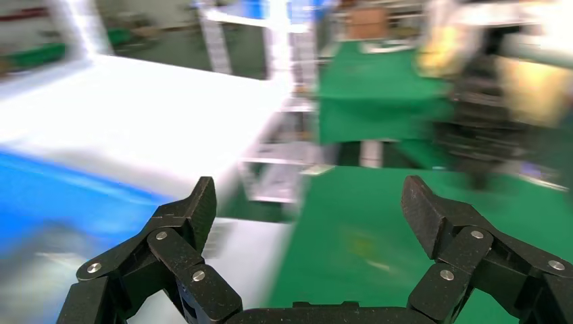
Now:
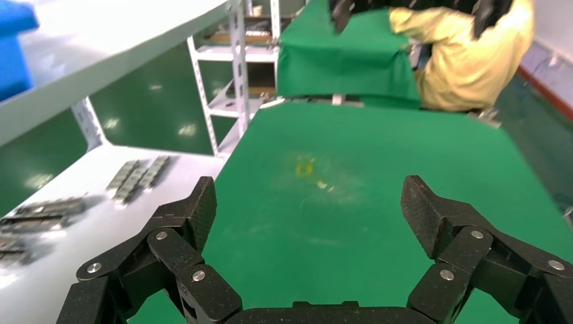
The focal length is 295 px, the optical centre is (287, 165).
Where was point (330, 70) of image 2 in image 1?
[368, 119]
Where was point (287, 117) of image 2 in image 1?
[343, 184]
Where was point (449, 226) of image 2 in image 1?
on the gripper
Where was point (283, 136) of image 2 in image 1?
[343, 207]
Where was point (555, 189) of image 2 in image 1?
out of view
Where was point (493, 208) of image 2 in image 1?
out of view
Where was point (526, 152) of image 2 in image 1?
out of view
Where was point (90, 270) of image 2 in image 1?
on the gripper
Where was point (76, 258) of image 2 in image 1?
out of view
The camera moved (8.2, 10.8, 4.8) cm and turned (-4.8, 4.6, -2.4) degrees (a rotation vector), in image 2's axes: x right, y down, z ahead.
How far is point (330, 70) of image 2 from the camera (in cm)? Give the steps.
Same point in image 1: (368, 119)
Lens distortion: small
Without the rotation = (368, 119) rotated by (4.8, -4.6, 2.4) degrees = (346, 97)
Disparity in y = 97 − 70 = 27 px
Pixels from centre = 97 − 165 = -68 px
Depth = (focal length × move down − pixels from centre × move ahead) / disparity = (295 × 10.8 − (-68) × 4.8) / 27 = (3186 − (-326.4)) / 27 = 3512.4 / 27 = 130.1 cm
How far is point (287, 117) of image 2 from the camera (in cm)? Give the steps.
Same point in image 1: (343, 184)
Lens distortion: small
Without the rotation = (343, 184) rotated by (4.8, -4.6, 2.4) degrees = (318, 161)
Disparity in y = 161 − 117 = 44 px
Pixels from centre = 161 − 165 = -4 px
Depth = (focal length × move down − pixels from centre × move ahead) / disparity = (295 × 10.8 − (-4) × 4.8) / 44 = (3186 − (-19.2)) / 44 = 3205.2 / 44 = 72.8 cm
